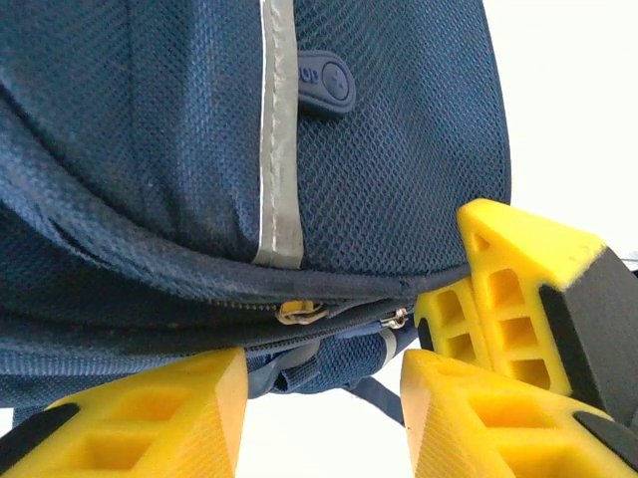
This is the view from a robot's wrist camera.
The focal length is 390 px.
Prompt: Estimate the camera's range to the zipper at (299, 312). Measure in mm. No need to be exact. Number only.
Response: 92

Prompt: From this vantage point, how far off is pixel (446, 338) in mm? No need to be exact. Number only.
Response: 122

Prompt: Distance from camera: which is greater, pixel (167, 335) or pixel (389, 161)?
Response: pixel (389, 161)

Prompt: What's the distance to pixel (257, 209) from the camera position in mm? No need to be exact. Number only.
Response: 78

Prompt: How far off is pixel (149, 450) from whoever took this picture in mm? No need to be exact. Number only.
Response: 52

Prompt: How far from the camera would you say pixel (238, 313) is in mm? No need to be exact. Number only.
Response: 88

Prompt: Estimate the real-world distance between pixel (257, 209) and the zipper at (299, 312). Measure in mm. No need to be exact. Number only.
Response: 28

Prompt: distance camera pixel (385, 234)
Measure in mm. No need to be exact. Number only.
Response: 97

